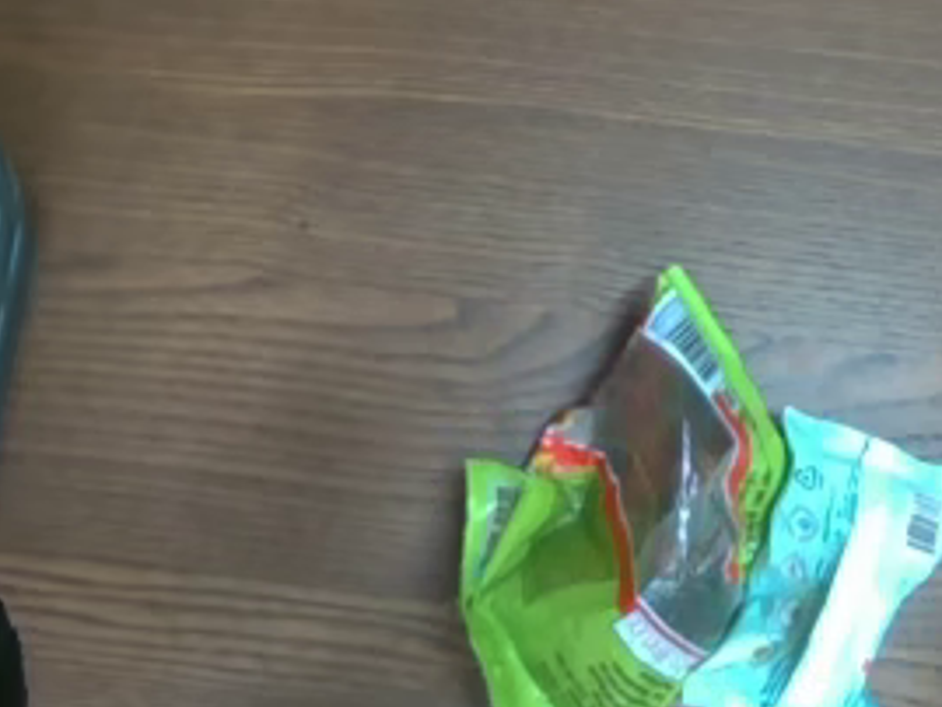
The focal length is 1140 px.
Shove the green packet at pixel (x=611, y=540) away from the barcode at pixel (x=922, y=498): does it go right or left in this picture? left
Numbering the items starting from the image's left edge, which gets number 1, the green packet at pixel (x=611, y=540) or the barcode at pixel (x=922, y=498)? the green packet
